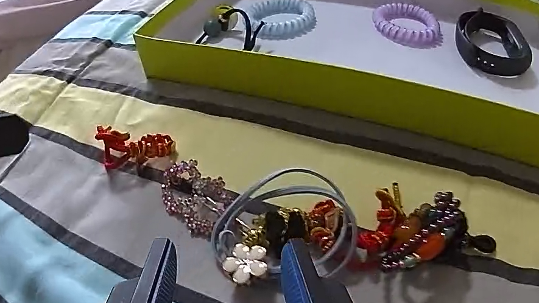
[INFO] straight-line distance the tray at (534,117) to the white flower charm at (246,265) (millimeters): 148
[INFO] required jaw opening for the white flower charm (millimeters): 17
